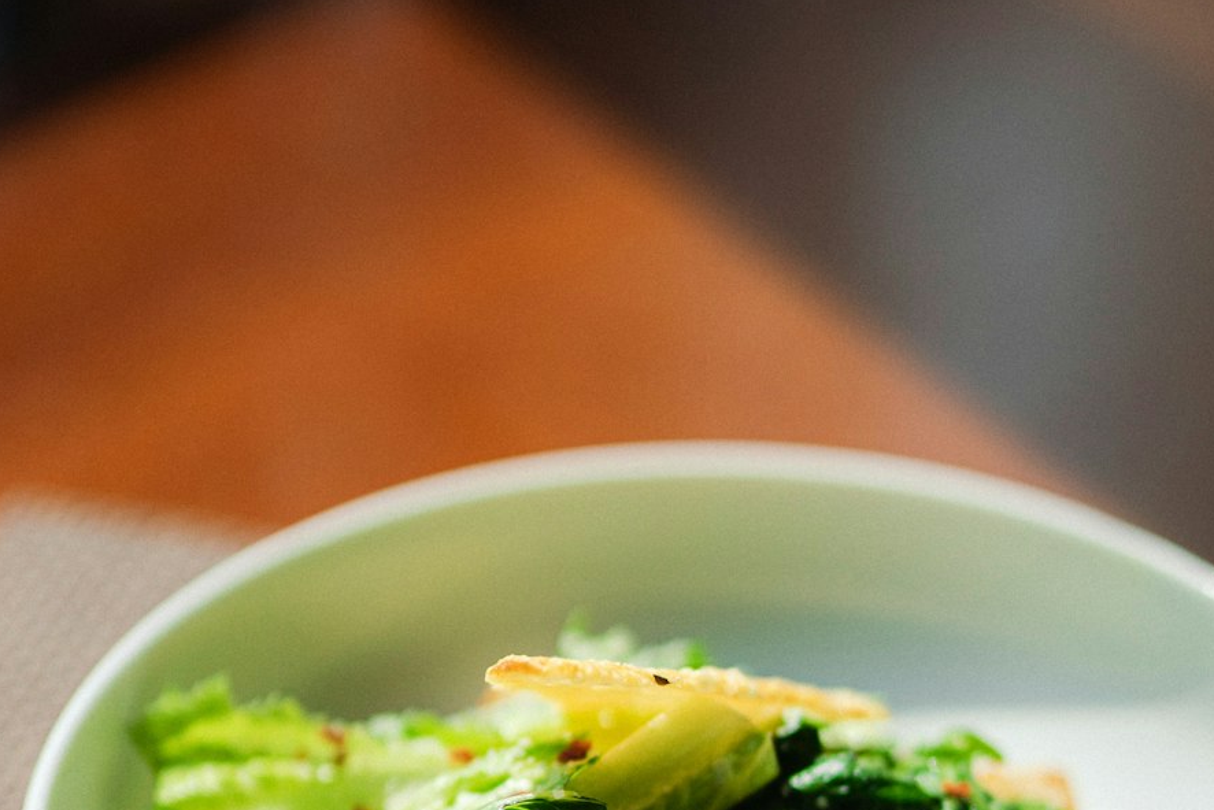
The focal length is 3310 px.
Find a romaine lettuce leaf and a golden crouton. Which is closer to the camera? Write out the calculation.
Romaine lettuce leaf: pixel (296, 783), depth ≈ 56.8 cm
Golden crouton: pixel (652, 687), depth ≈ 51.4 cm
Compare the depths: 51.4 < 56.8
Closer: golden crouton
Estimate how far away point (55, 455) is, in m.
0.738
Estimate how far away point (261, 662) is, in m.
0.603
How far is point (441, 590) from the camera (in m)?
0.625
